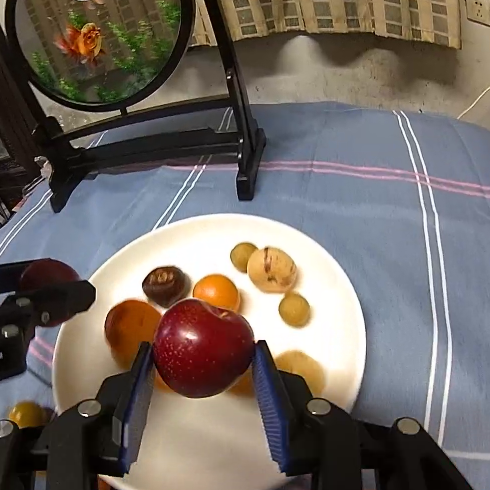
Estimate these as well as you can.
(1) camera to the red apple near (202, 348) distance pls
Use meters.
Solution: 0.103 m
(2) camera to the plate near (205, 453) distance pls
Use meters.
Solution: 0.190 m
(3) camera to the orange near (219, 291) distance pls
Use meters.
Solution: 0.238 m
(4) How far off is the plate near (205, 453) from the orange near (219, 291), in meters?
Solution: 0.123 m
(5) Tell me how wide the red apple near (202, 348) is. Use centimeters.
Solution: 3.6 cm
